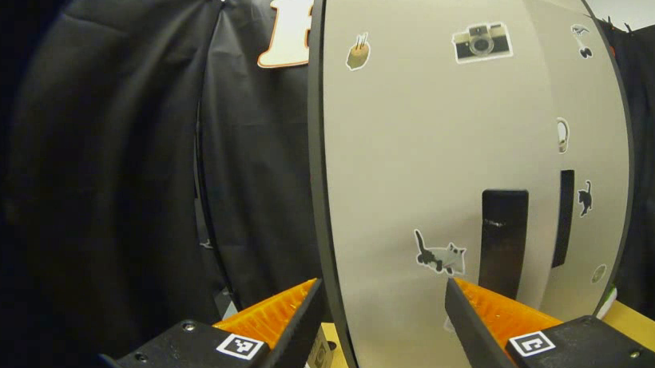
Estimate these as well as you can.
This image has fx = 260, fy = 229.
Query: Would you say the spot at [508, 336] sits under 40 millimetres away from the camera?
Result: no
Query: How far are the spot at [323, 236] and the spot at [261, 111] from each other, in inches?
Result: 19.5
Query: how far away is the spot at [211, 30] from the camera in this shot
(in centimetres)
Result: 62.6
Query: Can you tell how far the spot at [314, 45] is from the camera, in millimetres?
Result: 299
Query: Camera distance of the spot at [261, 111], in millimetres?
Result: 670
